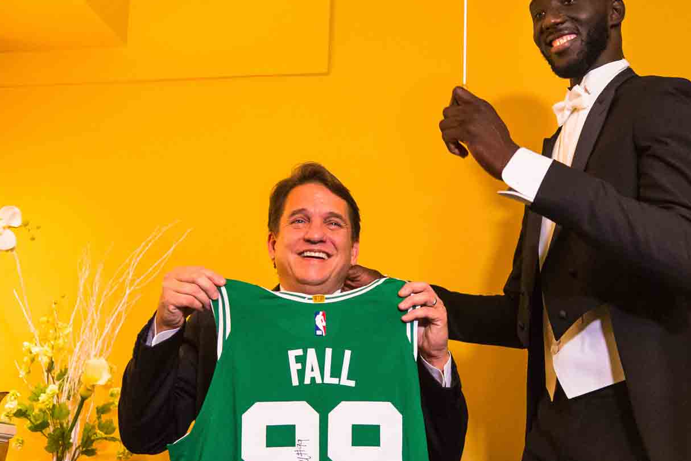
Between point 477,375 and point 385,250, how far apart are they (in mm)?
481

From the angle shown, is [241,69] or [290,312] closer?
[290,312]

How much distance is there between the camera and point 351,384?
5.29ft

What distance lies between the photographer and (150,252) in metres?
3.00

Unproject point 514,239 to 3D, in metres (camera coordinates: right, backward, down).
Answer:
(0.52, -2.78, 0.03)

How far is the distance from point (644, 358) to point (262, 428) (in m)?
0.67

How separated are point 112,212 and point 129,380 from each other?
1.46m

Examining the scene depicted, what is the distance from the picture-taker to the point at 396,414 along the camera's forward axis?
160 centimetres

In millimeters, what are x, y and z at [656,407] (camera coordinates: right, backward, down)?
(517, -1492, 294)

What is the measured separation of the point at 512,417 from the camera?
8.64 feet

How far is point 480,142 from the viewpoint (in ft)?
5.61

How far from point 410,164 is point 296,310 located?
4.38 ft

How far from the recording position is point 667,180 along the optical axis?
1593mm

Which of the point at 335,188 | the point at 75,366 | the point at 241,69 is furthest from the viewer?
the point at 241,69

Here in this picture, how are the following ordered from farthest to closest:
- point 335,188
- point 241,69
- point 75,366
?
point 241,69, point 75,366, point 335,188

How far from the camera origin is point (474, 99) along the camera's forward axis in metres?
1.78

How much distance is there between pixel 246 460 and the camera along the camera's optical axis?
1561 millimetres

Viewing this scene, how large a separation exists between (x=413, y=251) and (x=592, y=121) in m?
1.11

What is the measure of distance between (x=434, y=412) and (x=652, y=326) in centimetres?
43

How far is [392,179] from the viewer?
9.54ft

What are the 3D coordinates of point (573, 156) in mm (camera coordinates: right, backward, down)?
(450, -1801, -145)

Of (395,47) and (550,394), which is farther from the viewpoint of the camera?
(395,47)

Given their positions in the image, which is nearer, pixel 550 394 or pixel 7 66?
pixel 550 394
